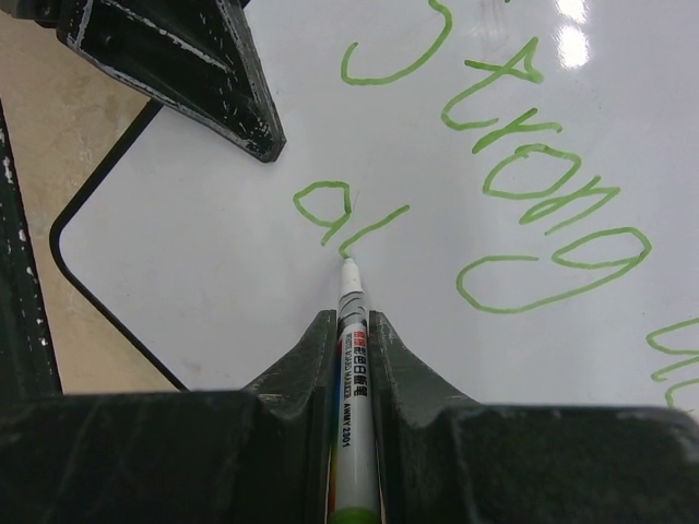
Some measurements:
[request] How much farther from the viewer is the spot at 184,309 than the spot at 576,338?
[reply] by 4.2 centimeters
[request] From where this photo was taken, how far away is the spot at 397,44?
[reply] 15.4 centimeters or so.
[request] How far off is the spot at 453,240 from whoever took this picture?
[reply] Maybe 17.8 centimeters.
